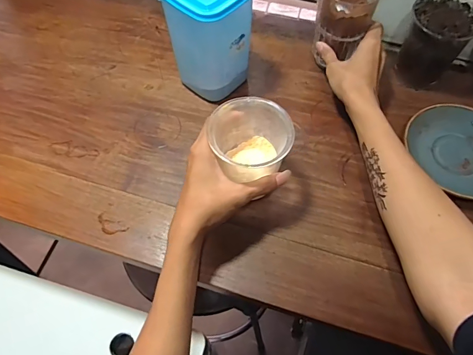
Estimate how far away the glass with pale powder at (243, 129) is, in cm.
41.1
